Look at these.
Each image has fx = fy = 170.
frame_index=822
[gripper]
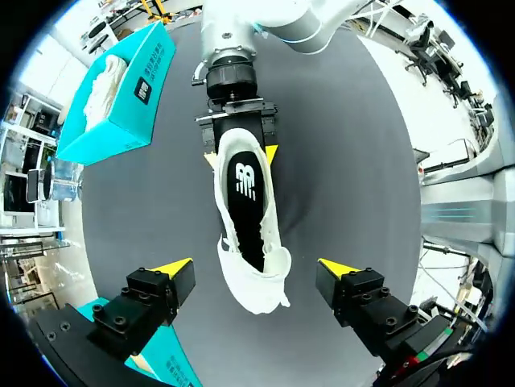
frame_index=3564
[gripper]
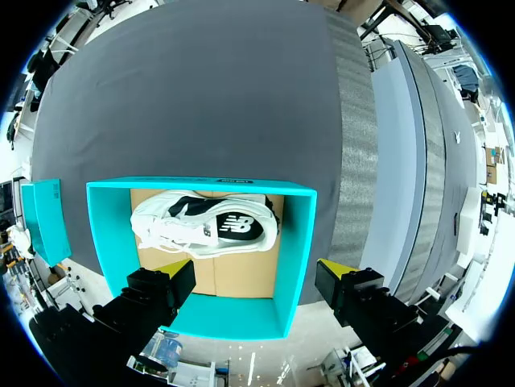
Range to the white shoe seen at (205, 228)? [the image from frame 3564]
Estimated at 10in.
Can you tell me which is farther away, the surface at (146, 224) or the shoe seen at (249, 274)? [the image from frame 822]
The surface at (146, 224) is the more distant one.
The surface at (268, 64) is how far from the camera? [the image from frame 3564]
I'd estimate 12in.
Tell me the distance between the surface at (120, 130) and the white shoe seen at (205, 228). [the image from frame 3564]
It's about 13in.
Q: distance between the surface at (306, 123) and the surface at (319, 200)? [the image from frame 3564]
Roughly 7in.
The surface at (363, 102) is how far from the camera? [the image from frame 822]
Looks like 12in.
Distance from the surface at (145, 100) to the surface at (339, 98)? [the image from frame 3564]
Somewhere around 18in.
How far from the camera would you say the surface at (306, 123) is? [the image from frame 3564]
Estimated at 13in.
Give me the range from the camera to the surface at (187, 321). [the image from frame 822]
Estimated at 11in.
